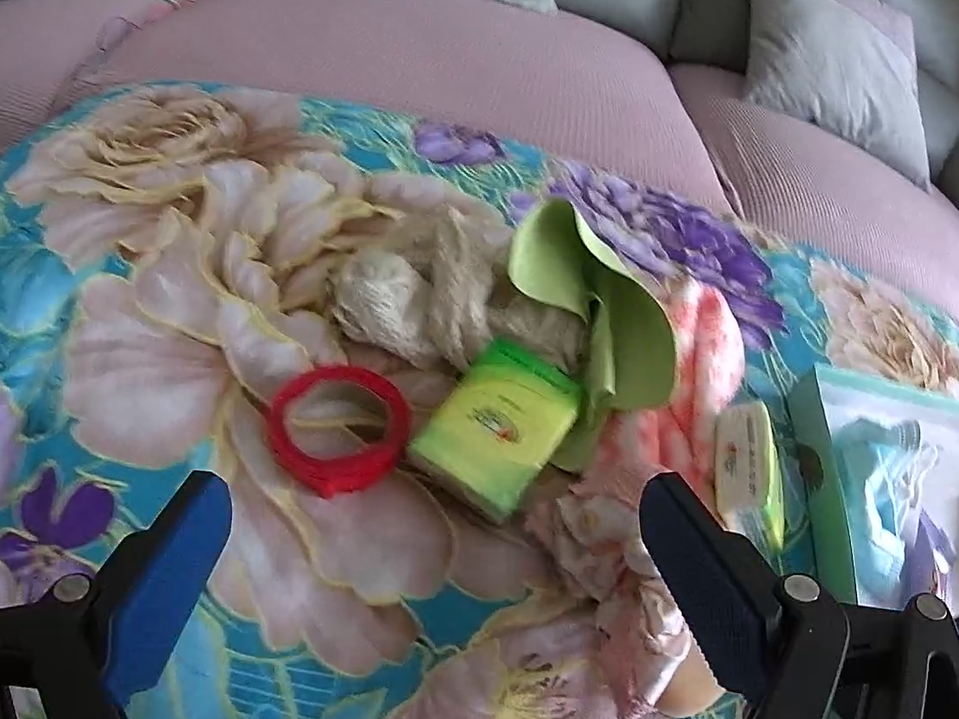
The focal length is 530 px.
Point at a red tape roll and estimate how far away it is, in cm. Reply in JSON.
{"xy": [355, 471], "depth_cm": 19.7}
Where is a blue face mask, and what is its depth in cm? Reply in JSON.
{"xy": [867, 463], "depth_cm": 18.8}
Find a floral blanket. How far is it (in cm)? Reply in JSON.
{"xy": [383, 678], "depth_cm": 15.8}
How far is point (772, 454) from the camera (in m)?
0.170
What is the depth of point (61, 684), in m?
0.045
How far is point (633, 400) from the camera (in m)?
0.205
